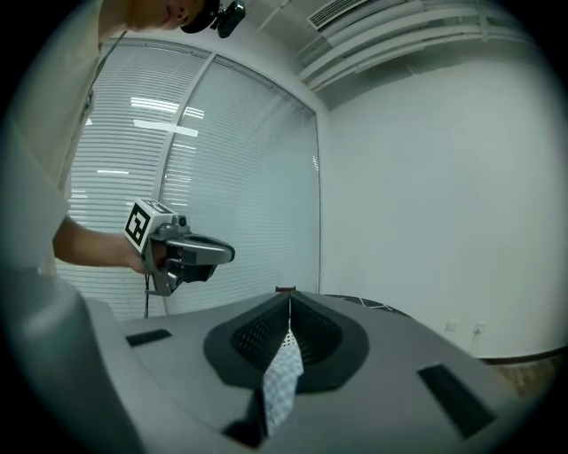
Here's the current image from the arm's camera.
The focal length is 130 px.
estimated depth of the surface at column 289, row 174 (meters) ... 0.946
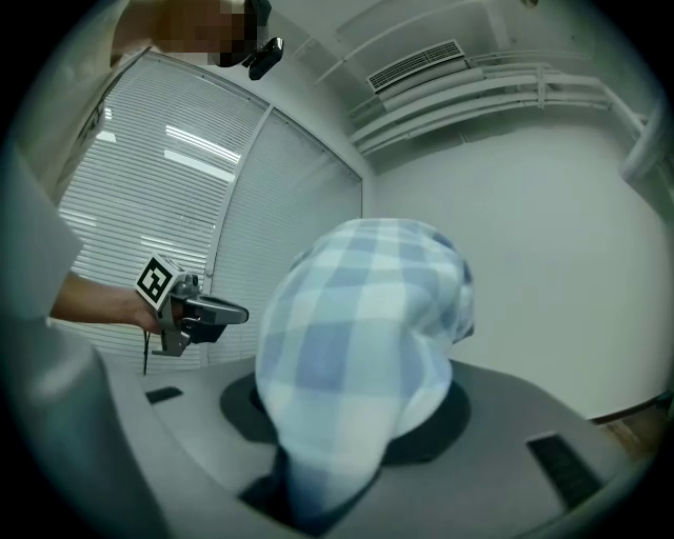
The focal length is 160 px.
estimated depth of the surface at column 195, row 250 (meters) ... 0.532
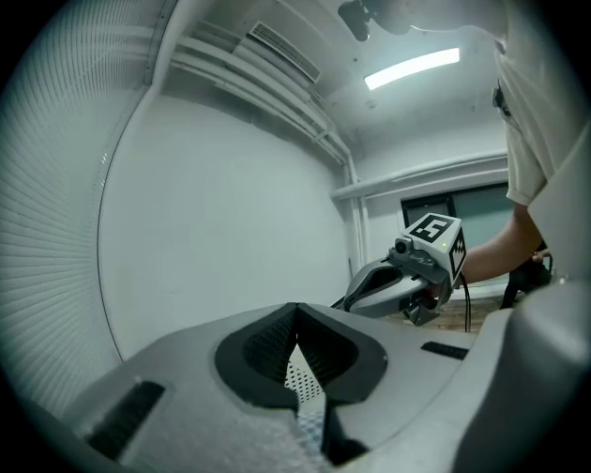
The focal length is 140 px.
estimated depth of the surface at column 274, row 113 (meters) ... 1.338
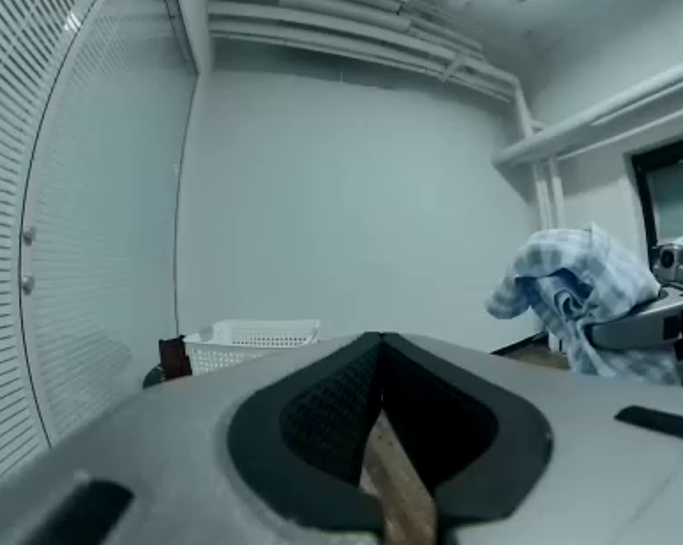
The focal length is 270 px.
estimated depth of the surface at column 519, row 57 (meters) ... 1.662
